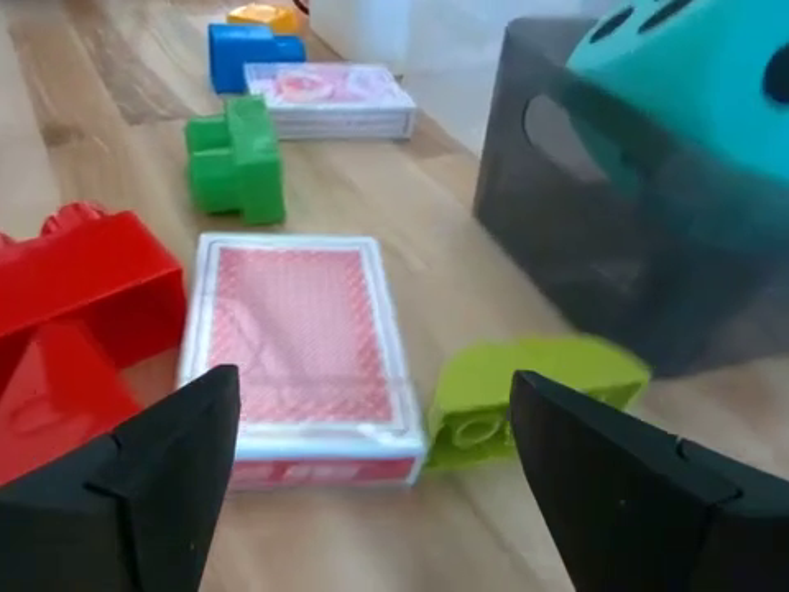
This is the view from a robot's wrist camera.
Say whether the arm needs to shift left or right to align with the pink card.

Left

What distance along the pointing axis separates the jaws from the pink card?

5.4 centimetres

